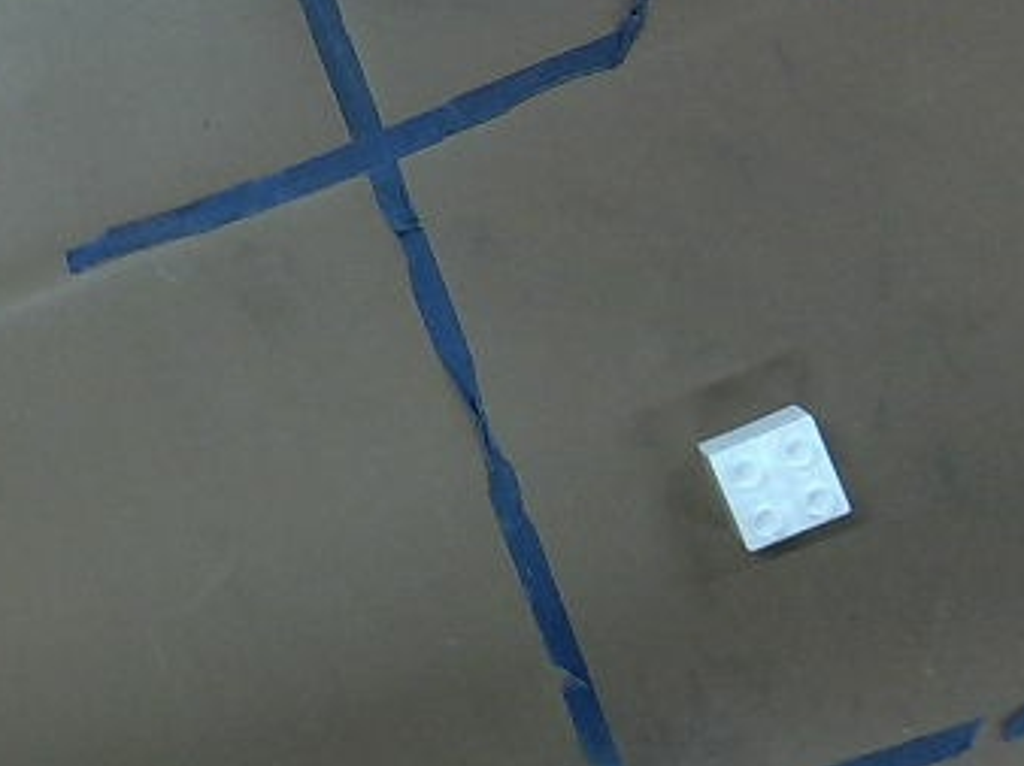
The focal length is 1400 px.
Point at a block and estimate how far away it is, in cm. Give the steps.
Position in the image: (771, 464)
Endpoints: (752, 421), (799, 533)
Size in the image = sqrt((799 - 752)**2 + (533 - 421)**2) = 121 px
Real size ~ 3.6 cm
Depth = focal length * real size / size in the image = 1400 * 3.6 / 121 = 41.7 cm
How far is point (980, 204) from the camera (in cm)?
41.3
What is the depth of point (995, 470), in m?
0.424
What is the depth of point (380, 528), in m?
0.444
